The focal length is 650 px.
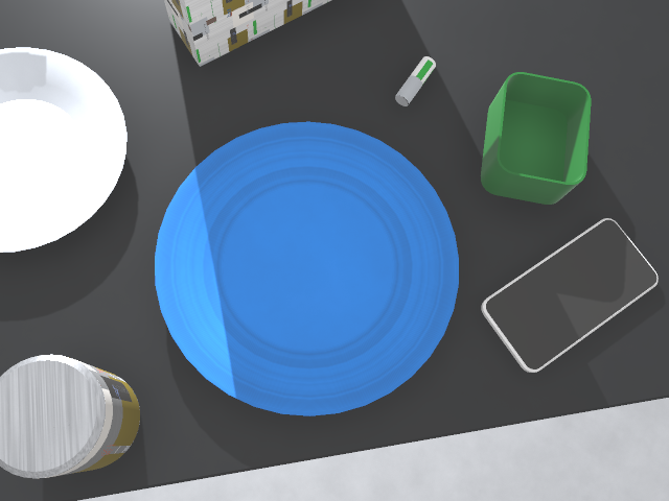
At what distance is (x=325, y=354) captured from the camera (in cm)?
52.2

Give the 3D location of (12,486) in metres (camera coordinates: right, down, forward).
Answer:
(-0.240, 0.176, 0.483)

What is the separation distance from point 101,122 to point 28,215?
0.10 meters

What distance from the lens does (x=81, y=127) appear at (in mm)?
561

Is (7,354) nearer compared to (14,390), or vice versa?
(14,390)

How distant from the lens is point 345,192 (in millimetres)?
563

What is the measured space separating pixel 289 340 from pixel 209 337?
6.3cm

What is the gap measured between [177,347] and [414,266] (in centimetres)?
20.5

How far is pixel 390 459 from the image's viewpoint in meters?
1.10

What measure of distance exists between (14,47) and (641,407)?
1.11m

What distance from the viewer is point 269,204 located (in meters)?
0.56

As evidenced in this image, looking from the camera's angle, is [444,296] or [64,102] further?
[64,102]

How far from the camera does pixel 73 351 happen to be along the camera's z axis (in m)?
0.51

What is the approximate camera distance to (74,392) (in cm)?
40.0

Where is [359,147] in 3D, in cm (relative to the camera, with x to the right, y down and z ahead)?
(2.1, -8.9, 56.2)

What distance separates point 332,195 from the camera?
0.56m

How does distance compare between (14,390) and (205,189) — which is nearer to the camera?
(14,390)
